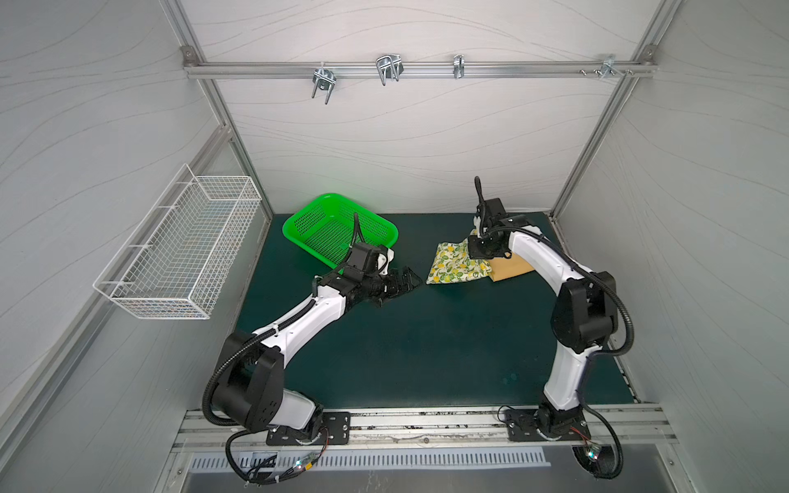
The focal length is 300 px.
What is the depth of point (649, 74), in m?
0.815
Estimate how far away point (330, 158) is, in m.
1.059
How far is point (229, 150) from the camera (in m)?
0.993
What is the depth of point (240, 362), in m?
0.467
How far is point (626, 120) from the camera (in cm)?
90.4
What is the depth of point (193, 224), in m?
0.770
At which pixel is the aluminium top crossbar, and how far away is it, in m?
(591, 67), 0.818 m
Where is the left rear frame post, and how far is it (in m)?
(215, 99), 0.875 m
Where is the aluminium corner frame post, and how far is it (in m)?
(647, 58), 0.798 m
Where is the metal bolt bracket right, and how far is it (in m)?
(609, 65), 0.785 m
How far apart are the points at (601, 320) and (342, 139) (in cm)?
87.9
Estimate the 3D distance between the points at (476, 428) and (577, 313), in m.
0.450
